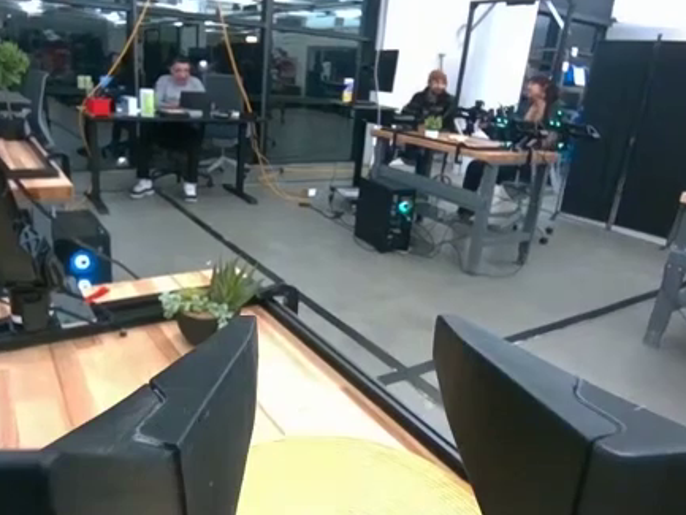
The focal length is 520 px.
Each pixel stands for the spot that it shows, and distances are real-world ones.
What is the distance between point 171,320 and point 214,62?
178.62 inches

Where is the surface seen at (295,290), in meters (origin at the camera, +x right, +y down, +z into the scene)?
(-0.088, 0.060, 0.938)

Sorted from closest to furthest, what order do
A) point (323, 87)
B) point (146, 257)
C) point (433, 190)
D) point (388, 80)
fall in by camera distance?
point (146, 257) → point (433, 190) → point (388, 80) → point (323, 87)

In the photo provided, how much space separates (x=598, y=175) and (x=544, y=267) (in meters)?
1.689

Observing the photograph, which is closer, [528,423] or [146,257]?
[528,423]

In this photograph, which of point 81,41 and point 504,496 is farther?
point 81,41

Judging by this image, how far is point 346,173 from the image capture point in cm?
568.3

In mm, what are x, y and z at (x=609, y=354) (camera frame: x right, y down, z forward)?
(1336, 486, 2686)

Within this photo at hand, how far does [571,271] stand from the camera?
12.564 ft

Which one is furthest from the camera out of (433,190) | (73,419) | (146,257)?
(433,190)

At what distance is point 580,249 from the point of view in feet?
14.326

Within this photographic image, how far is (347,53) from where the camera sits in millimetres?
5315

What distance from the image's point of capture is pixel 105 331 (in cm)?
76.6

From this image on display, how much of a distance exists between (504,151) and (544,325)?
111.5 cm

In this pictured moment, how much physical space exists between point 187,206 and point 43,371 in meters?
3.893

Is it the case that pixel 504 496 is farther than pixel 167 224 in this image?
No

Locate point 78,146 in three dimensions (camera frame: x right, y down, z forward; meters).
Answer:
(-2.288, -0.960, 4.289)

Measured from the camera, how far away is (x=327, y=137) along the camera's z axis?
552.7cm

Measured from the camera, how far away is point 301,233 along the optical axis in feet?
13.075

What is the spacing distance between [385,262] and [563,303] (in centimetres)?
113.9

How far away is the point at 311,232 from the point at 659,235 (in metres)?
3.071

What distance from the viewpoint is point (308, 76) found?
5.244m

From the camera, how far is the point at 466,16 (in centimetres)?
408.9
